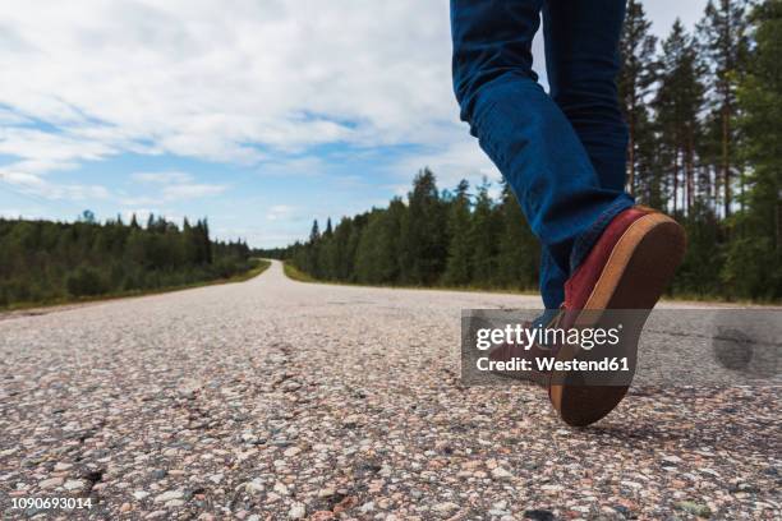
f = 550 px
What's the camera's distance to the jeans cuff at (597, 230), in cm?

67.8 cm

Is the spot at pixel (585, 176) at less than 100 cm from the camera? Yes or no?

yes

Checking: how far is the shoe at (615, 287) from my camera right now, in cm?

65.7 cm

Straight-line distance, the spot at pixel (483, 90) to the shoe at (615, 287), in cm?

32.8 cm

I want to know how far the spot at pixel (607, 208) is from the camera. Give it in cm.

68.2 cm

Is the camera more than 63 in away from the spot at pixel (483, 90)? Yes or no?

no

